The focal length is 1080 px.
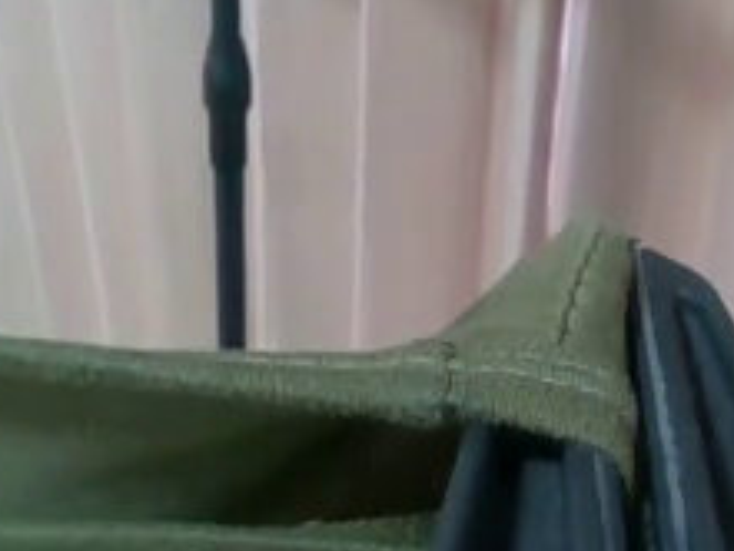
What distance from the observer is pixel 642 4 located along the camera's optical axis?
76.3 cm

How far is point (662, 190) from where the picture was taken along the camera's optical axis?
81.4 centimetres

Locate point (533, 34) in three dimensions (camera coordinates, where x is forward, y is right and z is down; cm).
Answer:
(82.4, 13.1, -18.5)

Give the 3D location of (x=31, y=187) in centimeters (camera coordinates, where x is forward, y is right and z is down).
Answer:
(137.1, -39.4, -10.4)

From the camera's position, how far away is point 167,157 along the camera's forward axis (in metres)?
1.17

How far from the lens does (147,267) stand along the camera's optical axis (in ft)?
4.21

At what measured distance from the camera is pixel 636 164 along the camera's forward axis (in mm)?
817

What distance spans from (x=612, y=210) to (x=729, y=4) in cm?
18.9

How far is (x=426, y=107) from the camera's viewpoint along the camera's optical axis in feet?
2.99

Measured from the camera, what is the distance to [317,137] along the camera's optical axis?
1.01 meters

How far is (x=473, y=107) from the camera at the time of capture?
902mm

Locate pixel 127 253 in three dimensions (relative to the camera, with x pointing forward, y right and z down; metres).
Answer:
(1.299, -0.268, -0.023)

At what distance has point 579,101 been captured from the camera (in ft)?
2.62
